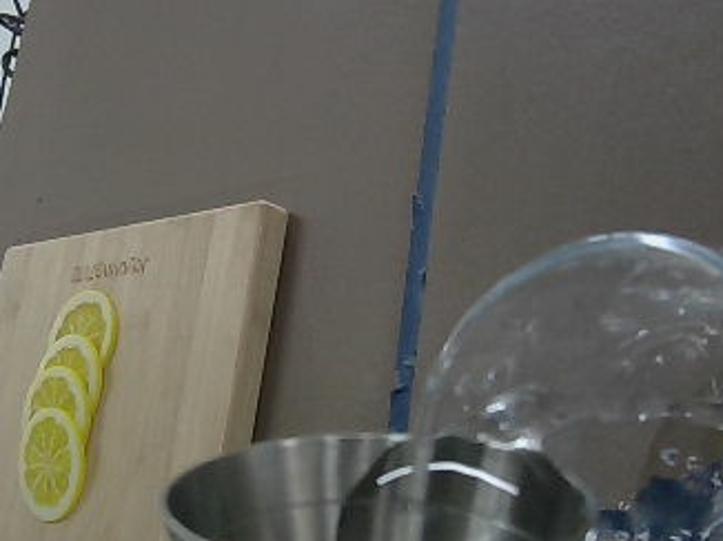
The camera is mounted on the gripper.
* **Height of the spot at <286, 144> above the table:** 0.0 centimetres
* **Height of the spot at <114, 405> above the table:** 1.6 centimetres
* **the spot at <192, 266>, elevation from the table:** 1.5 centimetres
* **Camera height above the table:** 32.8 centimetres
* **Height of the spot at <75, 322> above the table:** 1.9 centimetres
